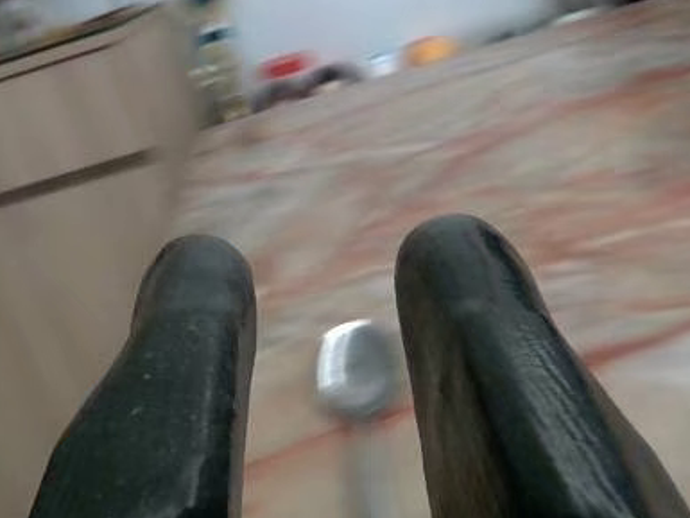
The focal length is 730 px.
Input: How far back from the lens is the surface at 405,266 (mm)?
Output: Approximately 105 mm
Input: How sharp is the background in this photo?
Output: Blurry, with motion blur
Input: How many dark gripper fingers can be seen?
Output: Two fingers
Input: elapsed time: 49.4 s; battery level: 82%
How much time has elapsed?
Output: The elapsed time is 49.4 s.
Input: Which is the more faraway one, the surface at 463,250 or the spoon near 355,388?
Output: The spoon near 355,388
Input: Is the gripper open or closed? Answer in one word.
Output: Open
